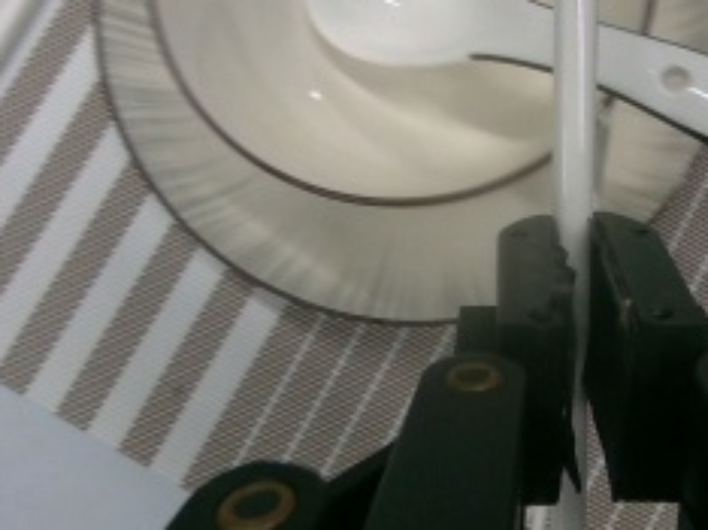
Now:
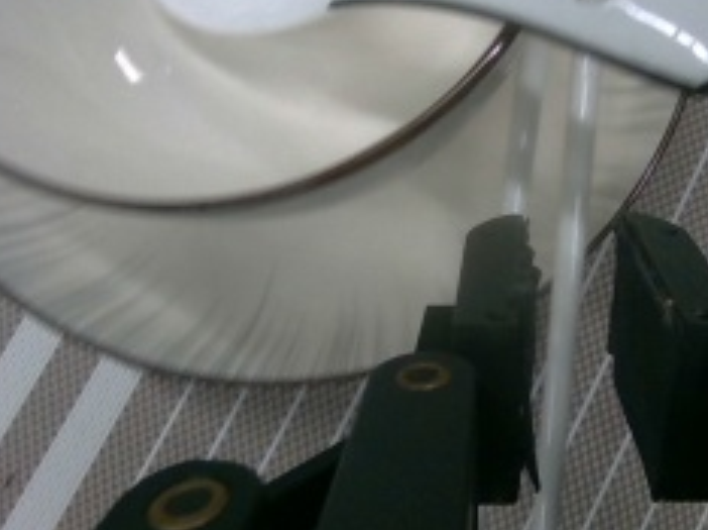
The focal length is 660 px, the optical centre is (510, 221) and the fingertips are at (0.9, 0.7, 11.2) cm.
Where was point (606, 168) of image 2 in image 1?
[645, 176]
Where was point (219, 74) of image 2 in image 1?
[354, 86]
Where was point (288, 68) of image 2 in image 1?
[409, 87]
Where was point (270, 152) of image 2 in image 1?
[395, 150]
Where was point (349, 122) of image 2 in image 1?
[457, 132]
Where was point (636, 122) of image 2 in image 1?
[672, 143]
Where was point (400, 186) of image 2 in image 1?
[503, 194]
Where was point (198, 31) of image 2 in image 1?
[343, 54]
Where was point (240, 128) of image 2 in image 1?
[374, 131]
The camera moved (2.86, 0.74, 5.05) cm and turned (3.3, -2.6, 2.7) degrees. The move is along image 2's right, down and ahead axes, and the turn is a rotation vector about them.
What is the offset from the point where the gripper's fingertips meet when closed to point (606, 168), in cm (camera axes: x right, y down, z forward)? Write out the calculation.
Match in image 1: (645, 176)
Lens distortion: small
Without the rotation = (645, 176) rotated by (-3.3, 2.6, -2.7) degrees = (675, 207)
Disparity in x = 675 - 606 = 69 px
Pixels from centre = 675 - 510 = 165 px
Depth = (focal length · move right - pixels from centre · move ahead) / disparity = (660 · 2.86 - 165 · 5.05) / 69 = (1887.6 - 833.25) / 69 = 1054.35 / 69 = 15.3 cm
Right of the camera = (x - centre x) · depth / focal length = (606 - 510) · 15.3 / 660 = 2.2 cm
Down from the camera = (y - centre y) · depth / focal length = (168 - 221) · 15.3 / 660 = -1.2 cm
Offset = (right, down, depth) - fingertips = (2.2, -1.2, 15.3) - (0.9, 0.7, 11.2) = (1.3, -1.9, 4.1) cm
Between the fingers? no
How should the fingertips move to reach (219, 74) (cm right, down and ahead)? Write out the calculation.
Match in image 1: (354, 86)
Lens distortion: small
Without the rotation = (354, 86) rotated by (-3.3, 2.6, -2.7) degrees = (381, 133)
Disparity in x = 381 - 219 = 162 px
Pixels from centre = 381 - 510 = -129 px
Depth = (focal length · move right - pixels from centre · move ahead) / disparity = (660 · 2.86 - (-129) · 5.05) / 162 = (1887.6 - (-651.45)) / 162 = 2539.05 / 162 = 15.7 cm
Right of the camera = (x - centre x) · depth / focal length = (219 - 510) · 15.7 / 660 = -6.9 cm
Down from the camera = (y - centre y) · depth / focal length = (74 - 221) · 15.7 / 660 = -3.5 cm
Offset = (right, down, depth) - fingertips = (-6.9, -3.5, 15.7) - (0.9, 0.7, 11.2) = (-7.8, -4.2, 4.5) cm
Between the fingers? no
